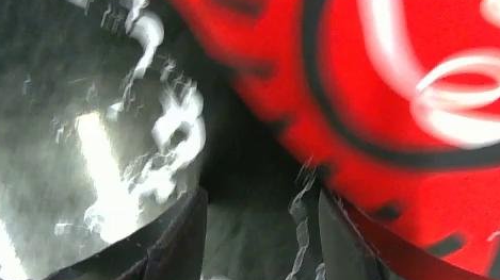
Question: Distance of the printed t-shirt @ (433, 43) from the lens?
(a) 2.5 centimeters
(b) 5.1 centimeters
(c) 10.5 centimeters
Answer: c

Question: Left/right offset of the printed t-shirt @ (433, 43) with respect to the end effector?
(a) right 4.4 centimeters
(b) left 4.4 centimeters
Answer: a

